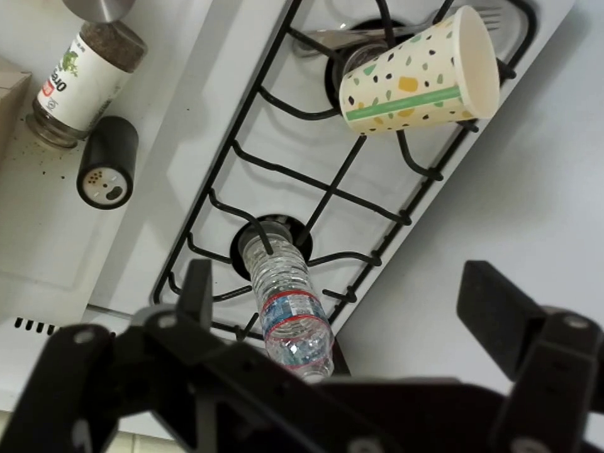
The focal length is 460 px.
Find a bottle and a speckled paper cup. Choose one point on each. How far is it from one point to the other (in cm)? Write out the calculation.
Bottle: at (298, 335), depth ≈ 40.7 cm
Speckled paper cup: at (427, 83), depth ≈ 34.9 cm
Gap in the image plane ≈ 22.3 cm
Depth gap = 40.7 - 34.9 = 5.8 cm
Total distance = √(gap in the image plane² + depth gap²) = √(22.3² + 5.8²) = 23.0 cm
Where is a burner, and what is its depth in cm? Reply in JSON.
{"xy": [290, 222], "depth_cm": 53.0}
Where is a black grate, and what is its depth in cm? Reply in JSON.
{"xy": [284, 33], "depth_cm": 41.2}
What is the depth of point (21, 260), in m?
0.444
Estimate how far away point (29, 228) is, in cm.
42.8
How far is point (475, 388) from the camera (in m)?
0.095
